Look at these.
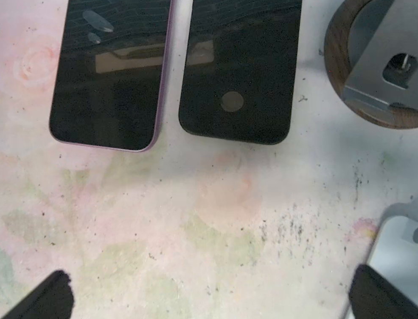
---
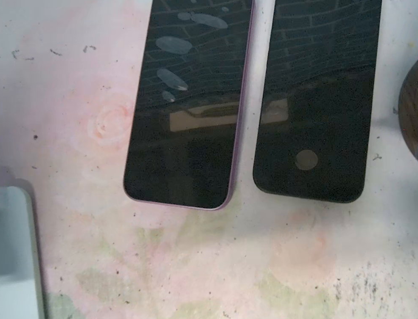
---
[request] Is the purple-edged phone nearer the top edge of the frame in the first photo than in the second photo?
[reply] yes
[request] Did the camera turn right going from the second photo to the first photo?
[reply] yes
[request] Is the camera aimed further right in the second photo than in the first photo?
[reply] no
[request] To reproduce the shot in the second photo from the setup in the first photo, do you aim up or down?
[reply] up
